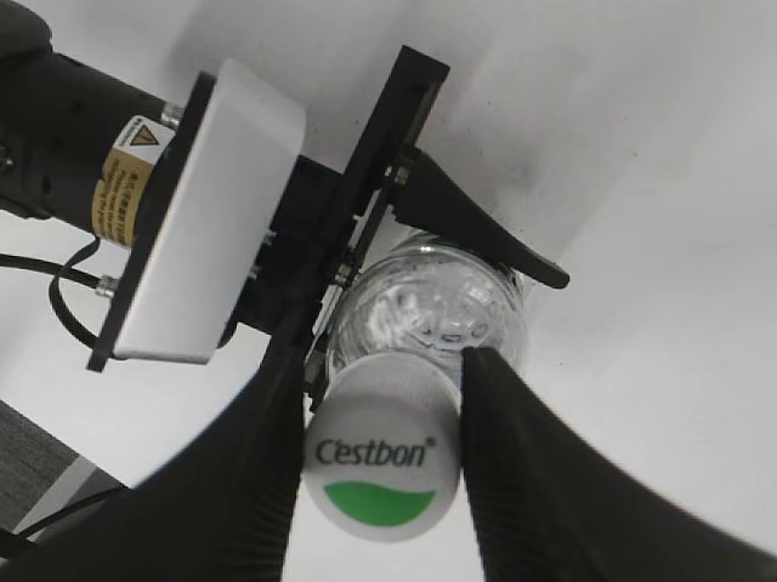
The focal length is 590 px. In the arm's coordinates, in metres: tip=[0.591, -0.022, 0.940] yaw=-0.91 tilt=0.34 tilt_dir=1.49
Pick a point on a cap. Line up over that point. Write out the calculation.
Cap: pixel (378, 467)
Spot straight below the gripper: (385, 393)
Gap right in the image ≈ 0.001 m
Gap up in the image ≈ -0.008 m
Image right, in the arm's axes = (cos(yaw), sin(yaw)) = (cos(-0.91), sin(-0.91)) = (0.614, -0.790)
Image up, in the arm's axes = (-sin(yaw), cos(yaw)) = (0.790, 0.614)
Move = gap right × image right + gap up × image up = 0.001 × (0.614, -0.790) + (-0.008) × (0.790, 0.614) = (-0.006, -0.006) m
New position = tip + move = (0.591, -0.022) + (-0.006, -0.006) = (0.585, -0.028) m
Length of the move = √((-0.006)² + (-0.006)²) = 0.008 m
Already lined up (within 0.02 m)? 0.008 < 0.02, so yes
